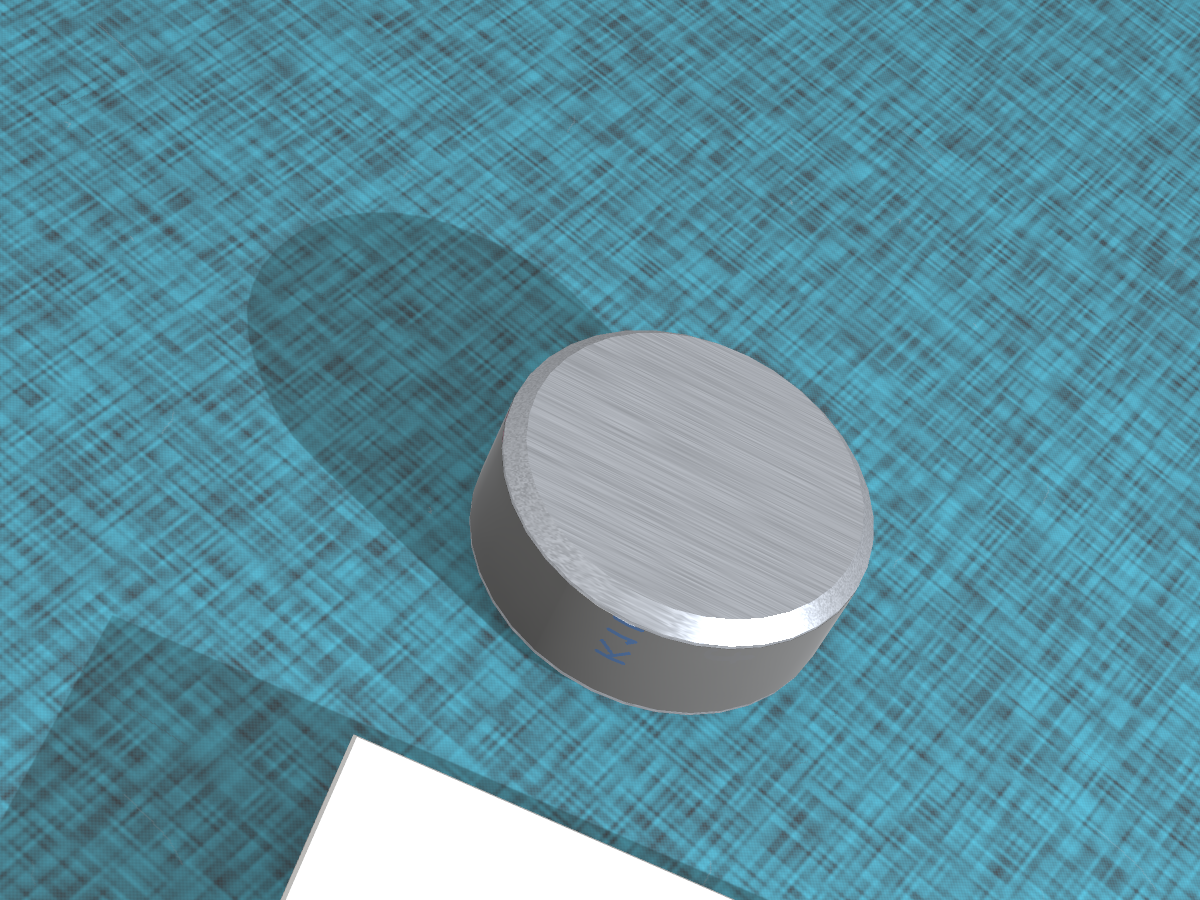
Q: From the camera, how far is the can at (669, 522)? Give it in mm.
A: 557
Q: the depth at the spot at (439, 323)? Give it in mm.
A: 620
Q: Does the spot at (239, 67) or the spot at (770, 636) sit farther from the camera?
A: spot at (239, 67)
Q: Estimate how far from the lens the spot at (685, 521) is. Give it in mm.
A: 559
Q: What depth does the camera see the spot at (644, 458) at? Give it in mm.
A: 566
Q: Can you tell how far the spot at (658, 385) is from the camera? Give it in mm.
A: 580
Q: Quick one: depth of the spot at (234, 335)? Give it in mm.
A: 598
